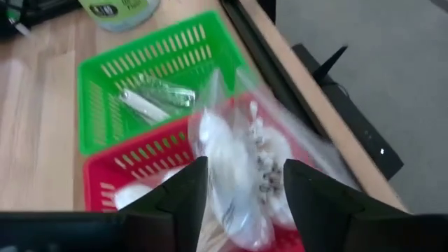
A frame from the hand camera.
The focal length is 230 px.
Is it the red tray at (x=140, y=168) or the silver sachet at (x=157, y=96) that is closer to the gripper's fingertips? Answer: The red tray
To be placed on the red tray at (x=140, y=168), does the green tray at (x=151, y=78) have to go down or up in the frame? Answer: Down
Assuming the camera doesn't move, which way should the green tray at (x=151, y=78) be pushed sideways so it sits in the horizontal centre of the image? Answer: Right
